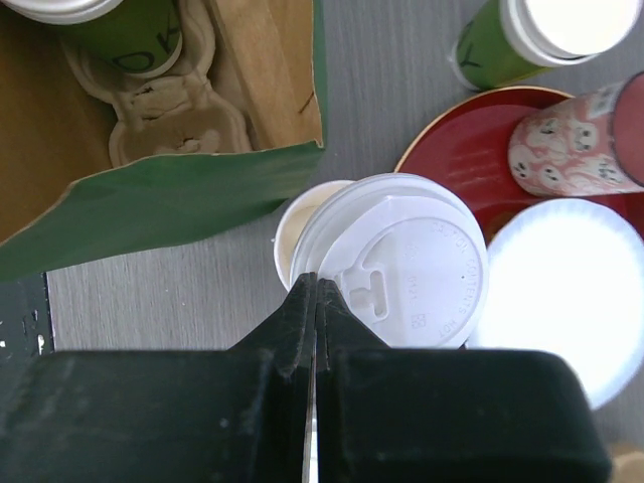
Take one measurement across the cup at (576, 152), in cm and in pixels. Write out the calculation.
Physical size ≈ 8.0 cm
Opposite edges: (576, 98), (576, 195)
Apparent size = 195 - 98 = 97 px
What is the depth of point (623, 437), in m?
0.438
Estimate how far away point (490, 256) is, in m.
0.343
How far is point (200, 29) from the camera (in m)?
0.306
